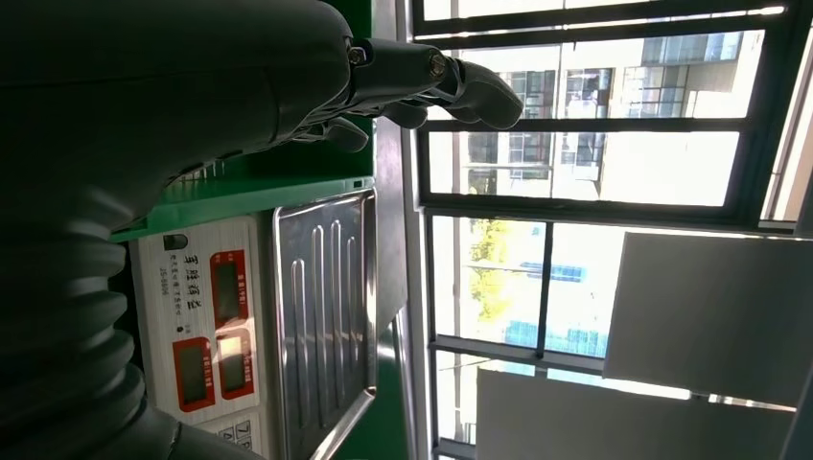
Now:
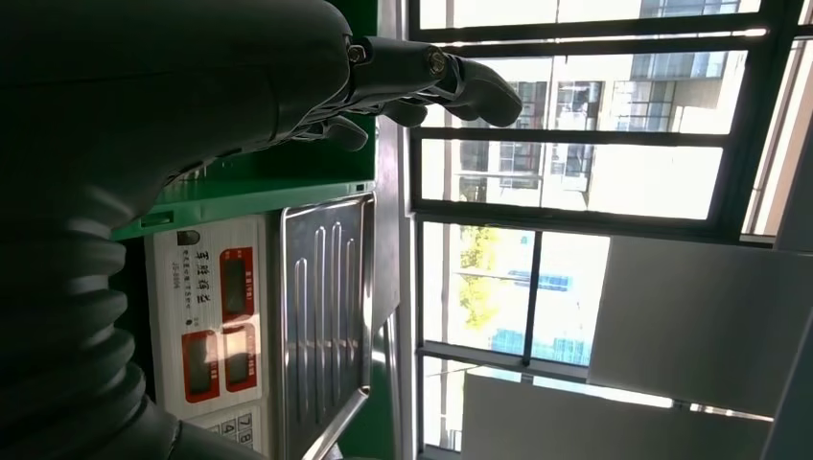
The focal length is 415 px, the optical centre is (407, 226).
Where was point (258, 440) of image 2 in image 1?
[258, 447]
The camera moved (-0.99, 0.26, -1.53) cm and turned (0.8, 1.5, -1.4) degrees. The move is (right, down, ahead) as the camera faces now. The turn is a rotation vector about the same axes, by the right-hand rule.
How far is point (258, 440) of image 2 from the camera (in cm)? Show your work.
Match in image 1: (258, 447)
Lens distortion: small
With the camera's turn undone = (258, 447) rotated by (-0.8, -1.5, 1.4) degrees = (239, 453)
Parallax in x = 239 - 258 = -19 px
Pixels from centre = 239 - 407 = -168 px
Depth = (focal length · move right - pixels from centre · move ahead) / parallax = (415 · (-0.99) - (-168) · (-1.53)) / (-19) = (-410.85 - 257.04) / (-19) = -667.89 / (-19) = 35.2 cm
